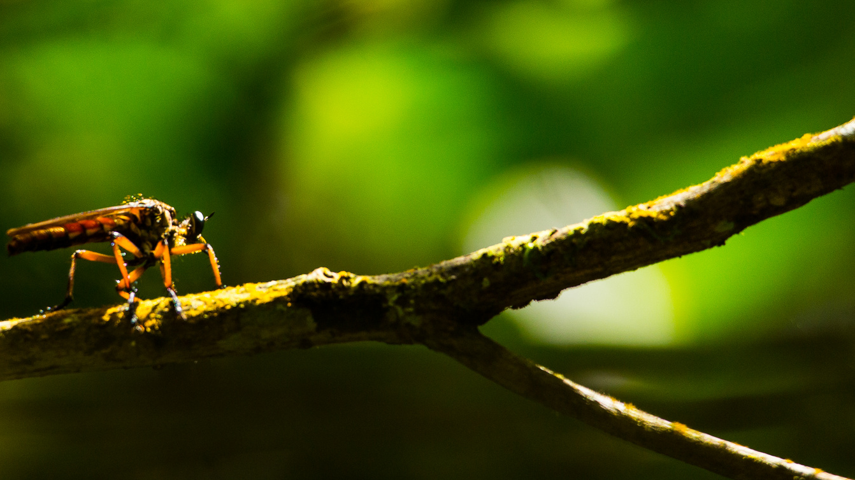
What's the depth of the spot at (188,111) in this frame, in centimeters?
About 10.2 cm
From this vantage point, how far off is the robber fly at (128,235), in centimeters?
About 7.2 cm
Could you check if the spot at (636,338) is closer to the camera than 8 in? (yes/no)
Yes
